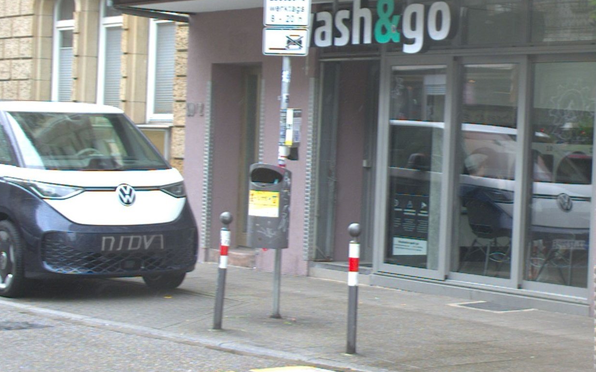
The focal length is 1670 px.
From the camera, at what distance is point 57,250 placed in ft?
51.2

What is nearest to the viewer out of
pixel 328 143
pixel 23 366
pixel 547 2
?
pixel 23 366

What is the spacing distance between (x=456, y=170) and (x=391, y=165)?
1.06 meters

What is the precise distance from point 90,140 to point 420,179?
4114 mm

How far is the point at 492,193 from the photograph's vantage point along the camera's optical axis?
16.4 metres

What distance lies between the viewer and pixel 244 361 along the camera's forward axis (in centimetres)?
1190

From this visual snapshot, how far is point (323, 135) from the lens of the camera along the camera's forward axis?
1811 centimetres

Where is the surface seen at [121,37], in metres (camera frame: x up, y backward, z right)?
(2.05, -23.28, -2.45)

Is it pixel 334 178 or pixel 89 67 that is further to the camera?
pixel 89 67

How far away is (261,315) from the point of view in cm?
1469

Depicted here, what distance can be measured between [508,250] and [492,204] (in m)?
2.49

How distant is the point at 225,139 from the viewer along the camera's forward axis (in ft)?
65.5

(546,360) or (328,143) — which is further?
(328,143)

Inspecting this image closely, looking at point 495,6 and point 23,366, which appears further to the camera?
point 495,6

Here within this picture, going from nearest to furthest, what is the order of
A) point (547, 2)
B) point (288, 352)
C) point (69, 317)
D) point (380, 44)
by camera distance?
1. point (288, 352)
2. point (69, 317)
3. point (547, 2)
4. point (380, 44)

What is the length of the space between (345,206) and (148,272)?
2994 millimetres

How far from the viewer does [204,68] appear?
2029cm

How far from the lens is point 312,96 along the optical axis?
60.3ft

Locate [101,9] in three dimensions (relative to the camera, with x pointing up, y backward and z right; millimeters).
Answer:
(2421, -23090, -2704)

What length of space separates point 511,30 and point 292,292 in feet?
12.6

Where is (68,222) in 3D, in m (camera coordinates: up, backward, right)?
(-0.33, -15.51, -2.13)

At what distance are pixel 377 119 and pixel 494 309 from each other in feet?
12.4

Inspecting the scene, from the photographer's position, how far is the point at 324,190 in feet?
59.6
